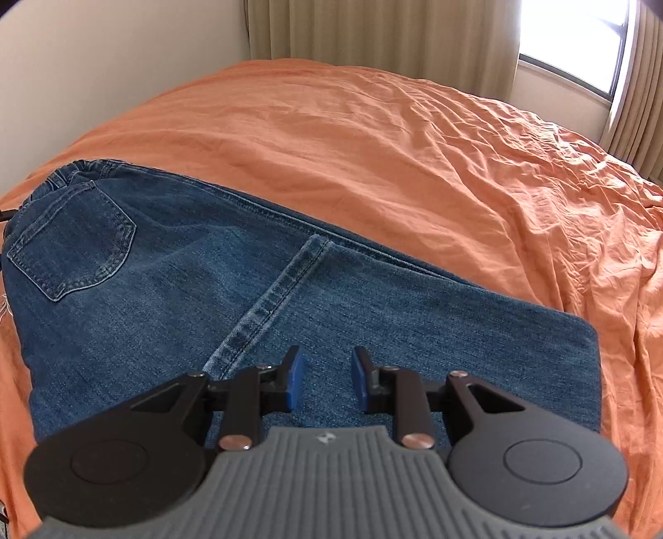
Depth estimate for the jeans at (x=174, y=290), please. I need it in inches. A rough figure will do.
9 in

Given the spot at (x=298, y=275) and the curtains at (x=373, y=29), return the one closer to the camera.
The spot at (x=298, y=275)

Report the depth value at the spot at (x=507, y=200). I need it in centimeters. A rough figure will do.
32 cm

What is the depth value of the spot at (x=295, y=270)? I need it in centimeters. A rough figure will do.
24 cm

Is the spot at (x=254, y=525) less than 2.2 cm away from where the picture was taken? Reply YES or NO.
NO

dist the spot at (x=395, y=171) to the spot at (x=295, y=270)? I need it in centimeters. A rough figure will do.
19 cm

